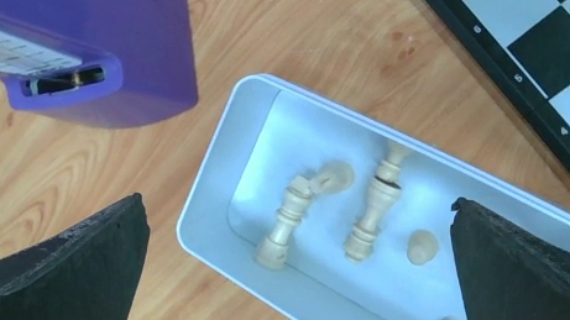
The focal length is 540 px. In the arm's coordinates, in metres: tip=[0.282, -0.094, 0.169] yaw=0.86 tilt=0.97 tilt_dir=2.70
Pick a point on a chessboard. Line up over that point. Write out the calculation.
Chessboard: at (561, 50)
Going straight down, the gripper lands at: (395, 187)
Error right in the picture ≈ 0.080 m
Error up in the picture ≈ 0.069 m
Picture right, in the arm's axes = (cos(yaw), sin(yaw)) = (cos(0.86), sin(0.86)) = (0.652, 0.758)
Picture up, in the arm's axes = (-sin(yaw), cos(yaw)) = (-0.758, 0.652)
Move = error right × picture right + error up × picture up = 0.080 × (0.652, 0.758) + 0.069 × (-0.758, 0.652) = (0.000, 0.106) m
New position = tip + move = (0.282, -0.094) + (0.000, 0.106) = (0.282, 0.012) m
Length of the move = √(0.000² + 0.106²) = 0.106 m
Lined up before moving (within 0.02 m)? 0.106 ≥ 0.02, so no
